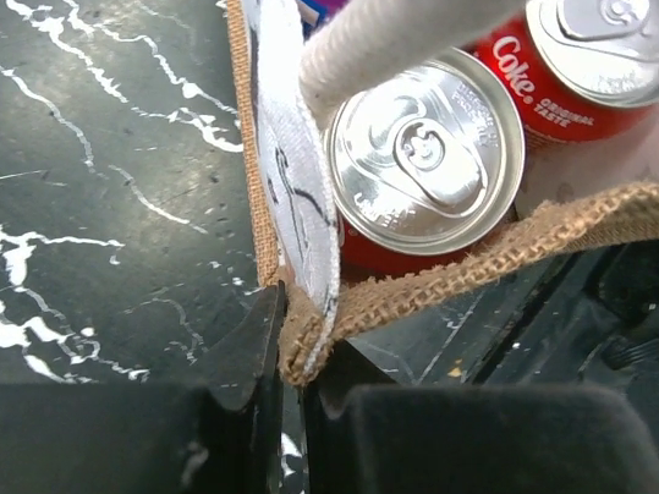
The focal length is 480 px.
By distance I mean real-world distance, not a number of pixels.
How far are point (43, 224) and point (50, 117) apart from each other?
0.161ft

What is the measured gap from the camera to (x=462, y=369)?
251 mm

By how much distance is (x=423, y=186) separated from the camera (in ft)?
0.396

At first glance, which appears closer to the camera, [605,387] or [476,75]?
[476,75]

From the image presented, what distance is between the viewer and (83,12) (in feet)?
0.694

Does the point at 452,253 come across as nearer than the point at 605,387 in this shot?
Yes

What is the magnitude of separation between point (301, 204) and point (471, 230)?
53 millimetres

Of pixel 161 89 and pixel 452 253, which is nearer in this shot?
pixel 452 253

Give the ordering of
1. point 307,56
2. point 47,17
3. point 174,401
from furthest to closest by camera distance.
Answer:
point 47,17 → point 307,56 → point 174,401

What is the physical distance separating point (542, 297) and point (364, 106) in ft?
0.600

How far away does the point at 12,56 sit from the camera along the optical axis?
206 mm

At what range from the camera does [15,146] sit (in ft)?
0.680

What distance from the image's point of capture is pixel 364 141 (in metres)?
0.119

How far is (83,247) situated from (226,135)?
8.5 centimetres

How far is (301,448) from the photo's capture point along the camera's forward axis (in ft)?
0.756

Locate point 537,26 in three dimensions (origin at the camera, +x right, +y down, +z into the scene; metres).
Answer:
(0.053, -0.056, 0.125)

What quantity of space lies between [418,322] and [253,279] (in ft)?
0.279

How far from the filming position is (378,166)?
12.0 centimetres

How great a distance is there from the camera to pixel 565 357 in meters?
0.260

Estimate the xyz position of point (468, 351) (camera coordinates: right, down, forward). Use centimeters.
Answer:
(7.1, 5.4, 25.1)

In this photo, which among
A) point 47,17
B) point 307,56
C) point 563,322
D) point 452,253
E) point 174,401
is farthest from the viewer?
point 563,322

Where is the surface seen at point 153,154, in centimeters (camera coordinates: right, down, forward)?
(-8.2, -4.3, 21.9)

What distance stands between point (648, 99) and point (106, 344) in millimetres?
223
